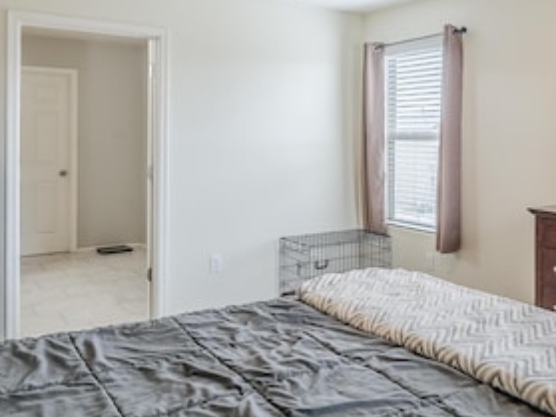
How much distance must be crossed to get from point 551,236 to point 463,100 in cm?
149

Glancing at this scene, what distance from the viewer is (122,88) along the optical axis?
752 centimetres

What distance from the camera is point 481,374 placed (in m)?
1.49

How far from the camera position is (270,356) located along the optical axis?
1.79 m

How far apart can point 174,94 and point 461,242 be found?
232 centimetres

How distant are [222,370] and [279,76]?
10.9ft

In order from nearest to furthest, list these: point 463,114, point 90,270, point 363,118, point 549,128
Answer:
point 549,128 → point 463,114 → point 363,118 → point 90,270

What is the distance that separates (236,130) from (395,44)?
1430 mm

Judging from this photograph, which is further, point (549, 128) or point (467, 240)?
point (467, 240)

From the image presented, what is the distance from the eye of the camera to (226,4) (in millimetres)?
4424

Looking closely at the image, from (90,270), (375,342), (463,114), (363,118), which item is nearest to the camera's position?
(375,342)

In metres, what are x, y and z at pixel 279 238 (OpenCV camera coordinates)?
(0.05, 0.22, 4.87)

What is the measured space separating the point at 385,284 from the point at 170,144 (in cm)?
250

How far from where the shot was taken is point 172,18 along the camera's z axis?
14.0ft

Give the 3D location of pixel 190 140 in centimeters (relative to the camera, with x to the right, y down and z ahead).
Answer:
(-60, -51, 444)

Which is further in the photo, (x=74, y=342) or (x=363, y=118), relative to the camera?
(x=363, y=118)

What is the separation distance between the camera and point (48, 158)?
23.9 ft

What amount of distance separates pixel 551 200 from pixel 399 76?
1793 mm

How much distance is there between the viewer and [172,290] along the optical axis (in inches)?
177

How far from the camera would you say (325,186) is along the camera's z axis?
5.01 meters

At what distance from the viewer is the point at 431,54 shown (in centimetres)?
431

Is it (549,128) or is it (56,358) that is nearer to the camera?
(56,358)

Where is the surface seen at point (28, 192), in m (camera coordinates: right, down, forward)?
(-2.65, -0.23, 7.23)
